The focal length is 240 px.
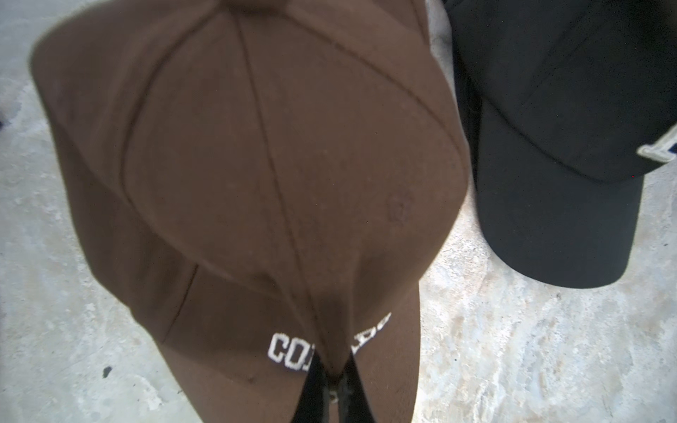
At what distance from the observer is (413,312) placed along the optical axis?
0.175 metres

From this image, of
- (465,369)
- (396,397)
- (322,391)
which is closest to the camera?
(322,391)

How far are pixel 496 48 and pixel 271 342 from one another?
0.732 feet

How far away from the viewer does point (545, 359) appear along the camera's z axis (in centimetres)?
20.2

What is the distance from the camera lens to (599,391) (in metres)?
0.208

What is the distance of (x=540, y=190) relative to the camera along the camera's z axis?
0.178 meters

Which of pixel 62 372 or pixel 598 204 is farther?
pixel 598 204

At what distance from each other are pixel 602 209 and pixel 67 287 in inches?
15.14

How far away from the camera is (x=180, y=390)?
158 millimetres

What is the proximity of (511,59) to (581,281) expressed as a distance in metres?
0.169

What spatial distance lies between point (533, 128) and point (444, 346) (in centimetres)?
16.5

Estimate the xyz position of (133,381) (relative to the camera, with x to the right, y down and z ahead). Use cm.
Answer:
(-13.1, 10.2, 15.4)

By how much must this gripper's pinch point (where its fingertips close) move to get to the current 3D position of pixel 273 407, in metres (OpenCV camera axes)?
(-0.036, 0.057, 0.045)

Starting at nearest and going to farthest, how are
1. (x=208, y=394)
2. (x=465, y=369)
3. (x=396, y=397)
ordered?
(x=208, y=394), (x=396, y=397), (x=465, y=369)

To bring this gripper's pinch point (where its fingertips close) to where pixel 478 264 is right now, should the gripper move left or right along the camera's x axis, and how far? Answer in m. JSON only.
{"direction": "right", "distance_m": 0.120}

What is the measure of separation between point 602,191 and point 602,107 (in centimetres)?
6.3

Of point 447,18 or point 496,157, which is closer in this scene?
point 496,157

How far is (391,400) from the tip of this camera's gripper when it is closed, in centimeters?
11.0

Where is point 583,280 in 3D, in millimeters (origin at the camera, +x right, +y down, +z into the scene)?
(199, 48, 188)

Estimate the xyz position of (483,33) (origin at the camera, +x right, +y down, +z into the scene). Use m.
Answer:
(0.099, -0.112, 0.156)

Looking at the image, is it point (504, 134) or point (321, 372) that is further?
point (504, 134)

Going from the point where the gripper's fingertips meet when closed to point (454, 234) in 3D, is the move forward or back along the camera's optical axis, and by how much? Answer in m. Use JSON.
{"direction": "forward", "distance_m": 0.100}

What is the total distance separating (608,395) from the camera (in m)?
0.209

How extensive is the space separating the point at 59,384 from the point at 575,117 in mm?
371

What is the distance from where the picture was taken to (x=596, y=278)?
0.622ft

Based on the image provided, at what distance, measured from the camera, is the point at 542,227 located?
18.3 cm

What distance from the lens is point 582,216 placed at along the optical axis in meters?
0.181
